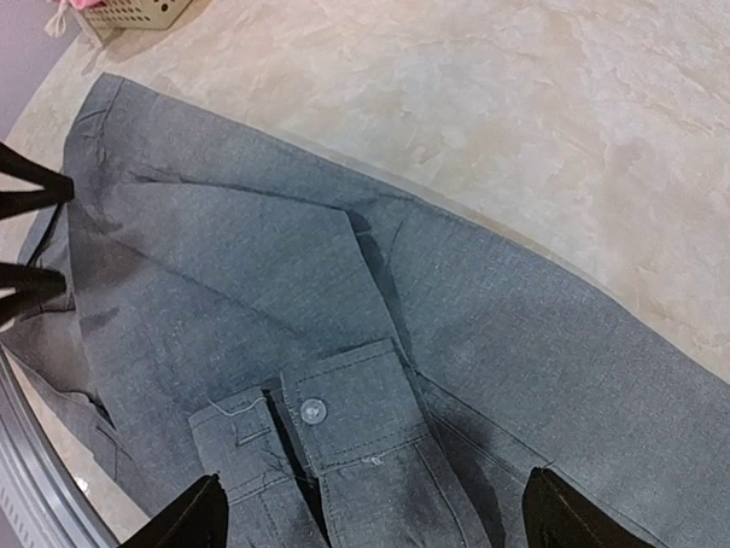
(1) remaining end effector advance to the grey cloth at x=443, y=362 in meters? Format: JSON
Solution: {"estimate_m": 0.098}
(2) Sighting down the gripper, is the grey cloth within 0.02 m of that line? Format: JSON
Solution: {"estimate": false}
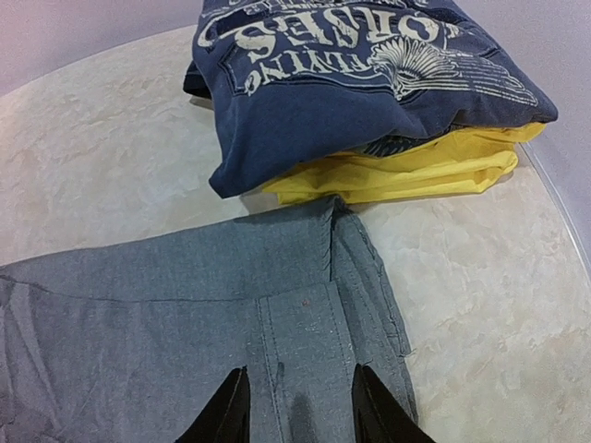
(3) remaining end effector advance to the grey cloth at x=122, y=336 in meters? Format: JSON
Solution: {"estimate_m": 0.070}
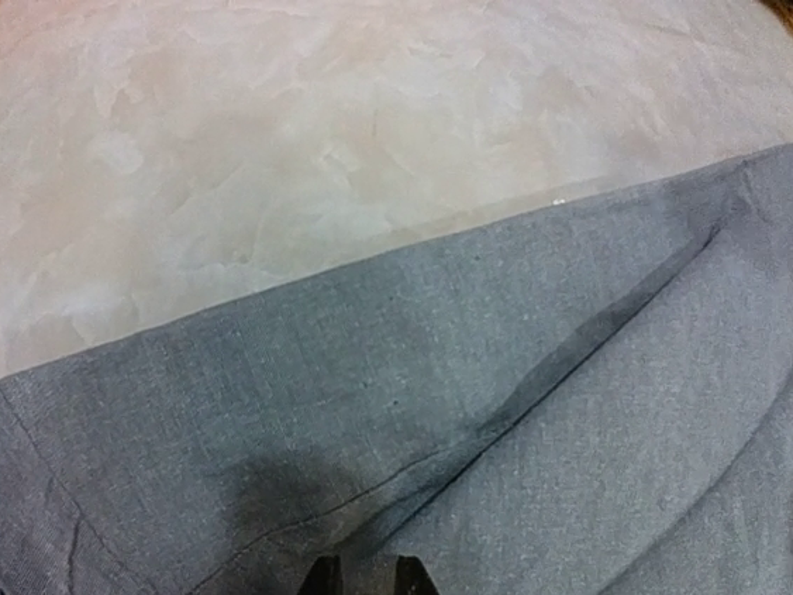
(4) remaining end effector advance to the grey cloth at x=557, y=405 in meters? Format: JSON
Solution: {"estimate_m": 0.035}
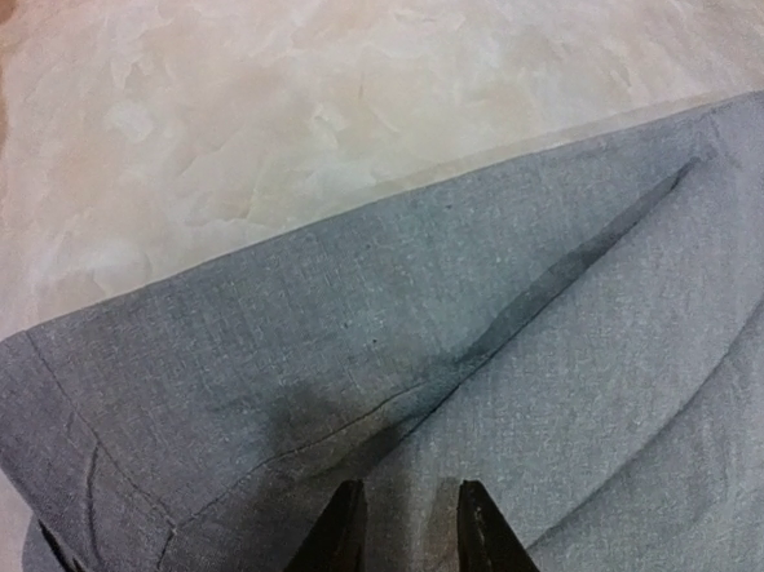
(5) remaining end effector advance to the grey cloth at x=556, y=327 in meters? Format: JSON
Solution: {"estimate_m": 0.040}
